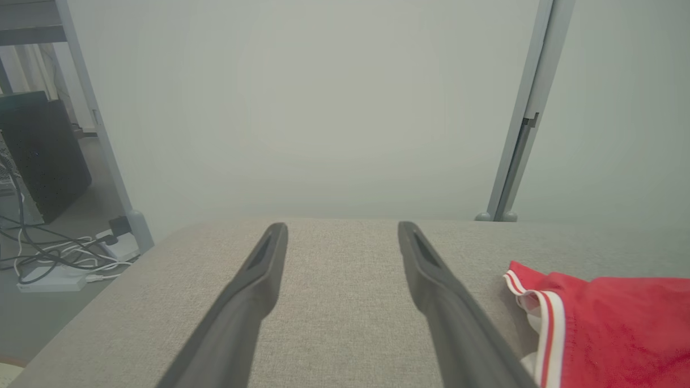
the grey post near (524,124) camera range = 66 centimeters
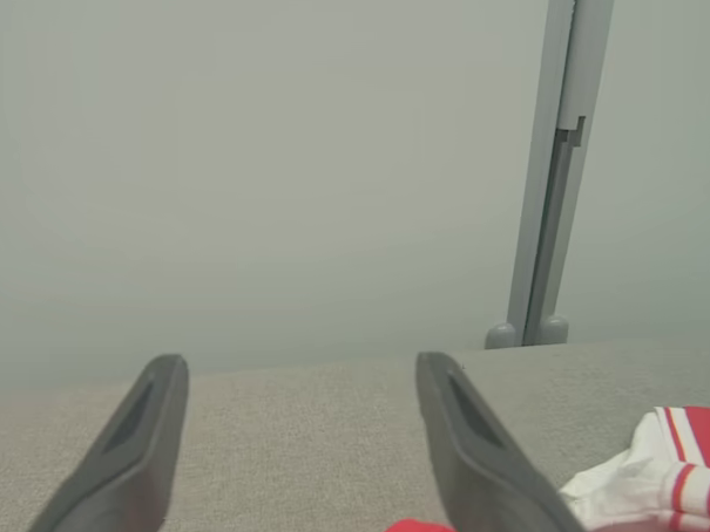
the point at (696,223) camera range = 78 centimeters
